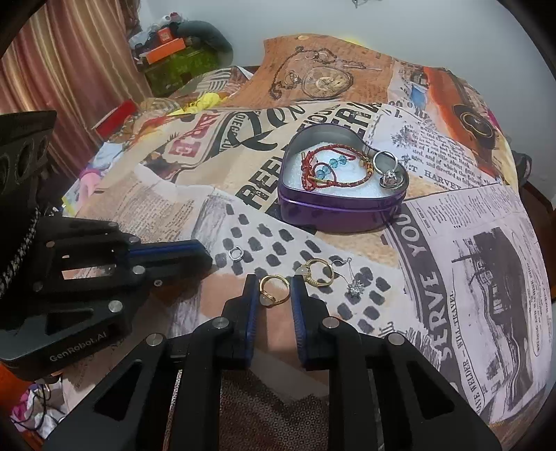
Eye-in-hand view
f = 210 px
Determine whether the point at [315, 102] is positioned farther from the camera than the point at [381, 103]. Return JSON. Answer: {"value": true}
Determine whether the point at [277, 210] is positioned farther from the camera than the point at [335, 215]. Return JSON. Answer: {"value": true}
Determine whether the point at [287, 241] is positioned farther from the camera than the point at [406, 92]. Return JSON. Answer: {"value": false}
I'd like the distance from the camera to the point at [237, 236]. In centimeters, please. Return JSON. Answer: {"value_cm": 15.0}
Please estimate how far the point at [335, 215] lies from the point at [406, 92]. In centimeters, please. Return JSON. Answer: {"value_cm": 46.1}
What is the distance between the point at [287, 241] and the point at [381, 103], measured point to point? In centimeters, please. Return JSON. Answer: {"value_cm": 37.7}
